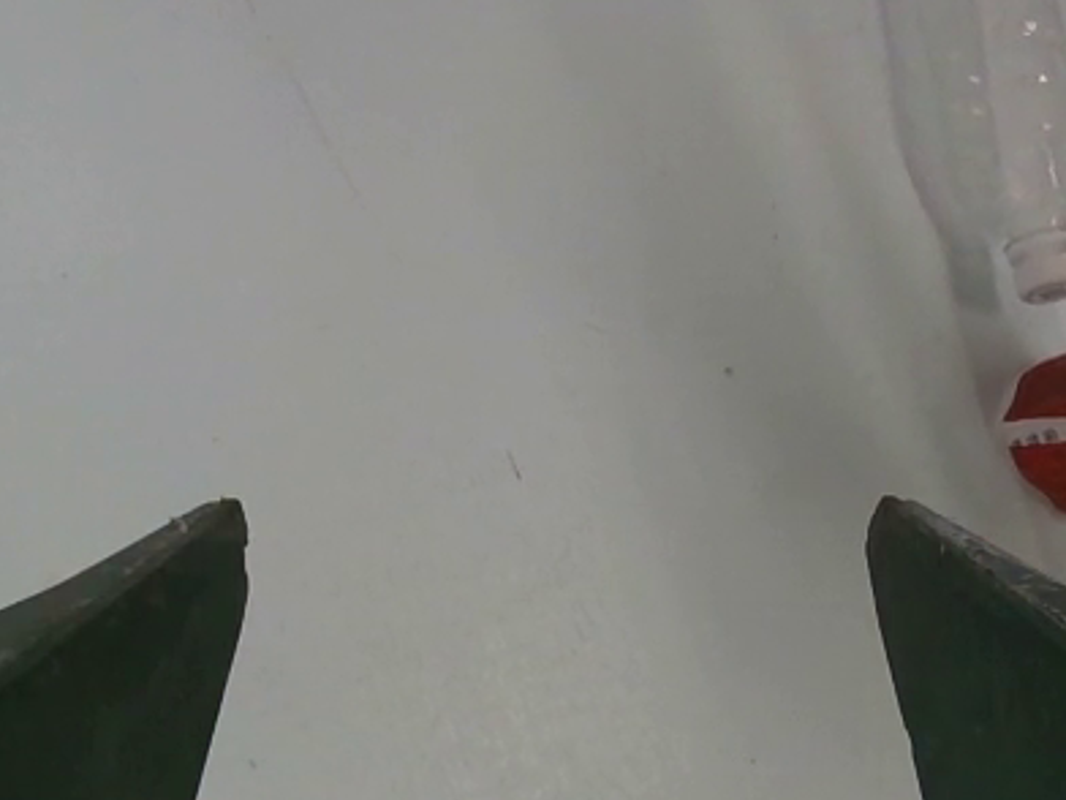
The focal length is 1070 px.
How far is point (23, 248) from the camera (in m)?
0.310
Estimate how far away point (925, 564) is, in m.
0.124
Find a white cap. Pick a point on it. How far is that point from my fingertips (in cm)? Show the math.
Where the fingertips would meet: at (556, 518), depth: about 14.9 cm
White cap: at (1045, 259), depth: about 47.1 cm
Forward = object depth - fingertip depth = 47.1 - 14.9 = 32.2 cm
Right of the fingertips: about 21.4 cm
Down from the fingertips: about -7.7 cm
Distance = sqrt(forward^2 + right^2 + down^2) = sqrt(32.2^2 + 21.4^2 + (-7.7)^2) = 39.4 cm
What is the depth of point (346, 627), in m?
0.322
